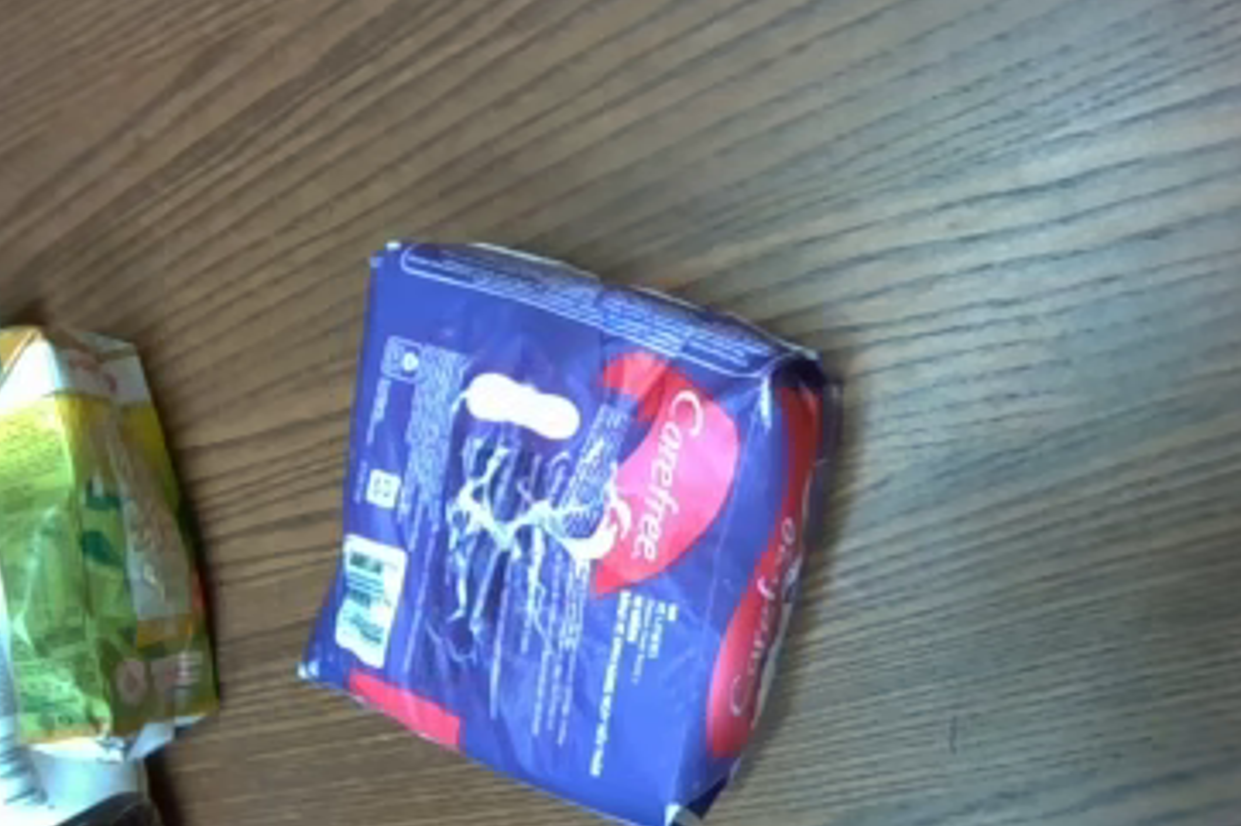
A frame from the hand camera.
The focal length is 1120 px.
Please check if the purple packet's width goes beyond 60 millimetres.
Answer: yes
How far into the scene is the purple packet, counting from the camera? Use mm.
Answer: 265
